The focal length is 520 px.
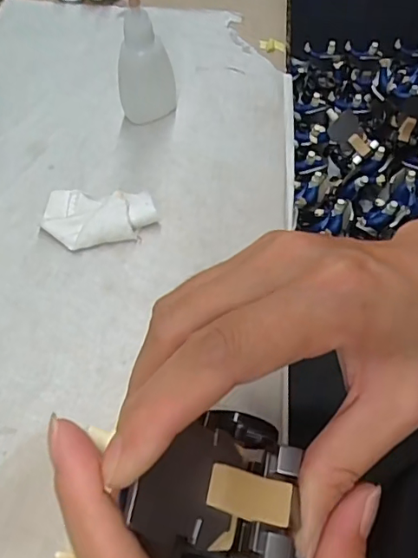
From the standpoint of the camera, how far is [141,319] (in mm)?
255

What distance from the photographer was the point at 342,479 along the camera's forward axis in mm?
147

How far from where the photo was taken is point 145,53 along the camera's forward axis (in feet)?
0.941

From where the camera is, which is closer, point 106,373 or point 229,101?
point 106,373

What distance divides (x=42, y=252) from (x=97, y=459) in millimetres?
170

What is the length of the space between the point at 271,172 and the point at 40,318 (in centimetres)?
15.0

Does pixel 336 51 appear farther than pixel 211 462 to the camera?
Yes

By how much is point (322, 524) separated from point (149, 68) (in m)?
0.250

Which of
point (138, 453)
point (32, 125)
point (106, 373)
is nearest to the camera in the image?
point (138, 453)

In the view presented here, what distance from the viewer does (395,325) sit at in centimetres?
14.3

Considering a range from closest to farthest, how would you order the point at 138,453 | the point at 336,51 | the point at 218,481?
the point at 138,453 → the point at 218,481 → the point at 336,51

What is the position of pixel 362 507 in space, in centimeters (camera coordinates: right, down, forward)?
(4.4, 6.5, 14.8)

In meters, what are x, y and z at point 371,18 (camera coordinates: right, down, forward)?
(0.210, -0.336, 0.660)

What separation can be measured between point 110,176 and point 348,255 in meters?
0.195

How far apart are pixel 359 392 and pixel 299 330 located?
37 mm

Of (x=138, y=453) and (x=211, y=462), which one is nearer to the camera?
(x=138, y=453)

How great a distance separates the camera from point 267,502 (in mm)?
147

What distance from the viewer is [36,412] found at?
233 millimetres

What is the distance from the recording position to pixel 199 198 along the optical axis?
29.0 centimetres

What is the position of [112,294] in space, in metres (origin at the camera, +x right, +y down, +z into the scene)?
(-0.049, 0.008, 0.262)

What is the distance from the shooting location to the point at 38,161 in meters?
0.311

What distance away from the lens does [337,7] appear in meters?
0.657

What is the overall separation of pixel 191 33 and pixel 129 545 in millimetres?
340
